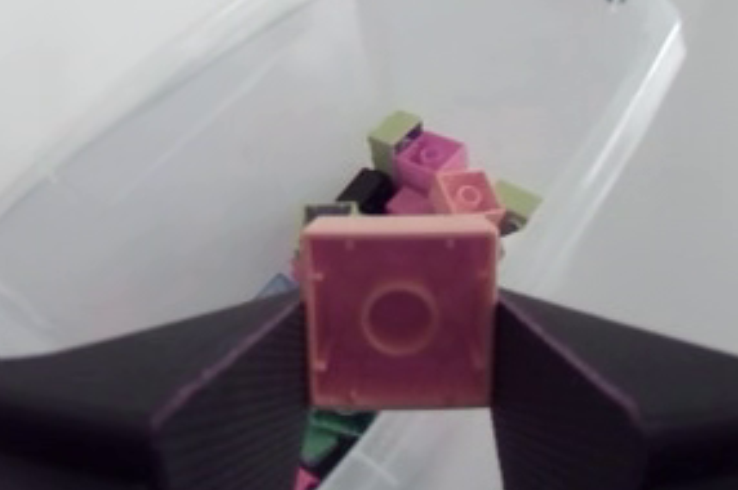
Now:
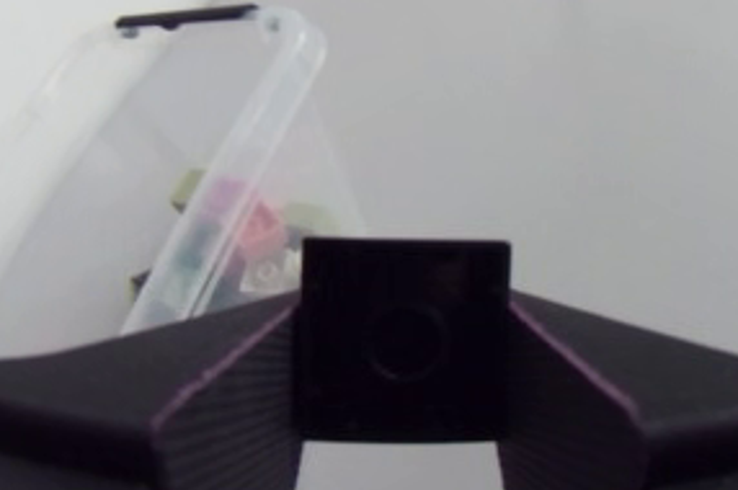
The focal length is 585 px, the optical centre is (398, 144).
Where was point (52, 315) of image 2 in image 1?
[207, 222]
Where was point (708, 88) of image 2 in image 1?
out of view
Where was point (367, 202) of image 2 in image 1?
[567, 205]
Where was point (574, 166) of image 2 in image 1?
out of view
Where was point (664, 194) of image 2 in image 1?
out of view
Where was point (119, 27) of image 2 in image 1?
out of view
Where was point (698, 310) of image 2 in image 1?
out of view
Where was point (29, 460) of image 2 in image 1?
on the gripper
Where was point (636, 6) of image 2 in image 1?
out of view
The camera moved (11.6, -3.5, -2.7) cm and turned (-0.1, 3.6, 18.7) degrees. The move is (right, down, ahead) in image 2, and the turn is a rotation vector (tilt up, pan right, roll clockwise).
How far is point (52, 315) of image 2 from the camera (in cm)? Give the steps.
Match in image 1: (207, 222)
Lens distortion: too large to triangulate
Depth by eye ≈ 30.5 cm
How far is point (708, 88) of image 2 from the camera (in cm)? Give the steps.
Match in image 1: out of view, so can't triangulate
Depth by eye ≈ 37.5 cm
